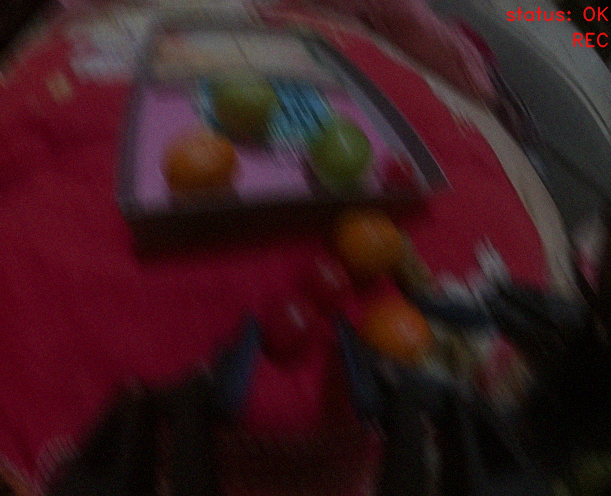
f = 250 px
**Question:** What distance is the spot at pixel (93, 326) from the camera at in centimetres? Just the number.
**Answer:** 8.0

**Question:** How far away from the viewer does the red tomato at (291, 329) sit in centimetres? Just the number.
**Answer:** 10.8

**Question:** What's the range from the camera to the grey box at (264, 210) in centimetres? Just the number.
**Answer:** 12.0

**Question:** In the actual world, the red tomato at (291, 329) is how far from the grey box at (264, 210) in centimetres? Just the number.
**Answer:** 5.8

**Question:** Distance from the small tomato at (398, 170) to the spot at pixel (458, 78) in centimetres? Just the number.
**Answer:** 74.3

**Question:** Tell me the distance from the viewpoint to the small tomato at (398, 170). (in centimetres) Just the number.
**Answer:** 17.3

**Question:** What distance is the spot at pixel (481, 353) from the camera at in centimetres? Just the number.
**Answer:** 16.9

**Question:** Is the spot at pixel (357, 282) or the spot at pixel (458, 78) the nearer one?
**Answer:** spot at pixel (357, 282)

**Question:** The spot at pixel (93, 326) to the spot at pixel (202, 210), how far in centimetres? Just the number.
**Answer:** 7.8

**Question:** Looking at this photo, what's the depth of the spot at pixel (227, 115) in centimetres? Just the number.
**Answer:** 13.6

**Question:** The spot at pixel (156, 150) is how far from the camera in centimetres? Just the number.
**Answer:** 12.9

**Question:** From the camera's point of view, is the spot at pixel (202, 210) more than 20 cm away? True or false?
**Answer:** False.

